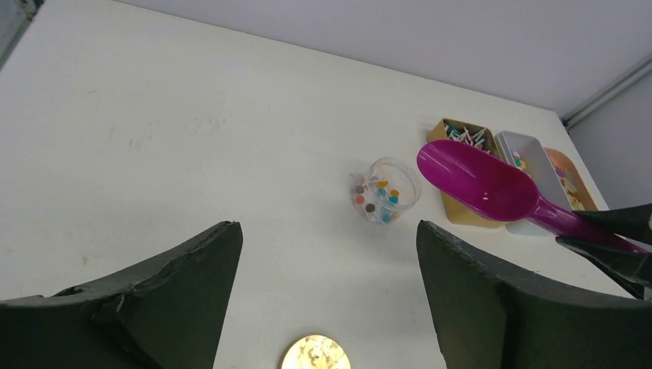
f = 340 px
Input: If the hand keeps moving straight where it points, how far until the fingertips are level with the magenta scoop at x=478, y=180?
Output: 14 centimeters
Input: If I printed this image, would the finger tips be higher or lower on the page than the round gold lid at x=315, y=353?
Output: higher
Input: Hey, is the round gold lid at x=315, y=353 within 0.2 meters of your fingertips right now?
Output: no
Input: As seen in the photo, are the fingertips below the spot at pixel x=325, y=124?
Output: yes
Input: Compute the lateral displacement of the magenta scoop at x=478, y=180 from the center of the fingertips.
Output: right: 15 centimeters
